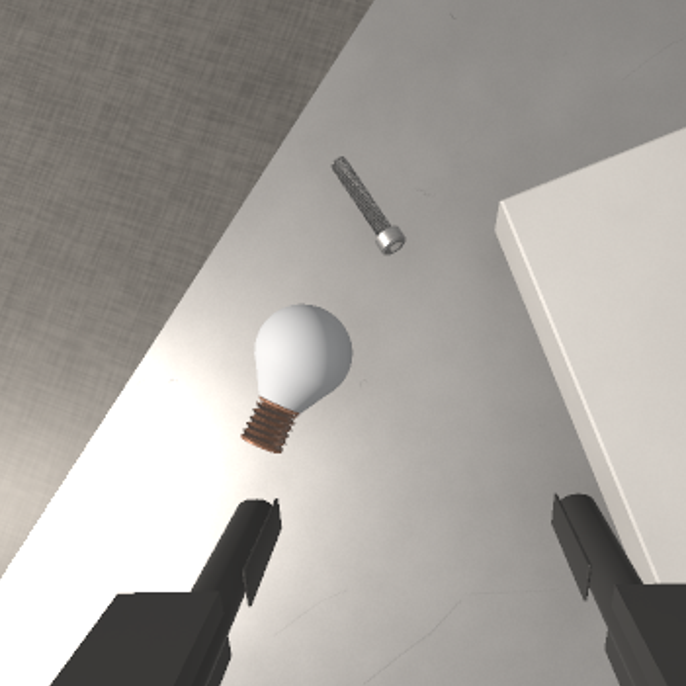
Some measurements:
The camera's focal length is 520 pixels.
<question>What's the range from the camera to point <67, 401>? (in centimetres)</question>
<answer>That's 19.9 cm.</answer>
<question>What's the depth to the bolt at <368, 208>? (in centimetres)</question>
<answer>That's 18.1 cm.</answer>
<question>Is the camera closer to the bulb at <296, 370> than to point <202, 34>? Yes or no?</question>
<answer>Yes.</answer>
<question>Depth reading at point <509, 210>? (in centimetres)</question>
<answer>Around 15.4 cm.</answer>
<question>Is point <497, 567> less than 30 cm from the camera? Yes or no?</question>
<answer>Yes.</answer>
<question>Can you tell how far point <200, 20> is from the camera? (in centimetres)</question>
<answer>Its depth is about 21.7 cm.</answer>
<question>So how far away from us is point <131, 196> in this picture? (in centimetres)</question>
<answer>20.9 cm from the camera.</answer>
